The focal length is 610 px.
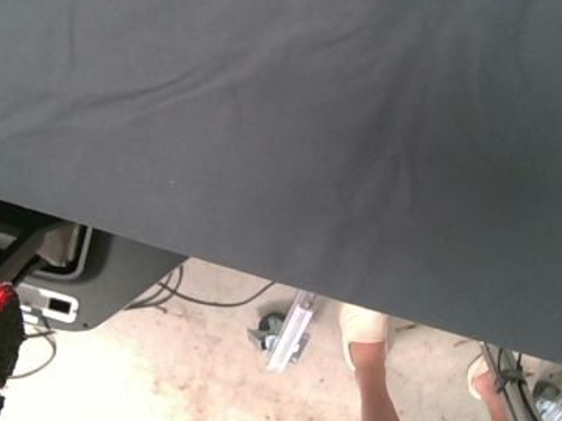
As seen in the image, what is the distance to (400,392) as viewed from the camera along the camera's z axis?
5.250 ft

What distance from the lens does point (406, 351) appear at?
1536 mm

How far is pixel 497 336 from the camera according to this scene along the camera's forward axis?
1.108 feet

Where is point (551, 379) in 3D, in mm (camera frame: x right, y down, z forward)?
(650, 405, 1494)

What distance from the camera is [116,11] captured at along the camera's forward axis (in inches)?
9.74

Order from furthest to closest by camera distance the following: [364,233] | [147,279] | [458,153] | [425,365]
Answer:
[425,365]
[147,279]
[364,233]
[458,153]

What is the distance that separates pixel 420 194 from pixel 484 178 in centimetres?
3.1

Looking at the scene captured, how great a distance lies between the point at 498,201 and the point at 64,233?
0.792 m

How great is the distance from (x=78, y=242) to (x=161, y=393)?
0.834 meters

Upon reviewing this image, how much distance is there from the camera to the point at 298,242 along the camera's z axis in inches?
12.15

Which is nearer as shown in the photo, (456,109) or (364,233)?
(456,109)

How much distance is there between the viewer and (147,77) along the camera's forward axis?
262 millimetres

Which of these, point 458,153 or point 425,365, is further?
point 425,365

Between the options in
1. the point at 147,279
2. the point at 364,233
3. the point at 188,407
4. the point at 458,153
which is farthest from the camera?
the point at 188,407

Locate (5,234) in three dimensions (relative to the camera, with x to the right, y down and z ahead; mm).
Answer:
(-378, 33, 815)

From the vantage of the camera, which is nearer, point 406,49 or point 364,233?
point 406,49

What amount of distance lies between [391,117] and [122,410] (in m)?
1.621

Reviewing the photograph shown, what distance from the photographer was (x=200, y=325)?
5.080 feet

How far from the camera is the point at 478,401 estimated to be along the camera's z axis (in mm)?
1619

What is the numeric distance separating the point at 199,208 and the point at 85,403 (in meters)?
1.566

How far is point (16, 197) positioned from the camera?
29.4cm

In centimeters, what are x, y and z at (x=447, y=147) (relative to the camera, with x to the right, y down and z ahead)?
(7.7, -3.0, 28.0)

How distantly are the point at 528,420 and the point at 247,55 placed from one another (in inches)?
43.21
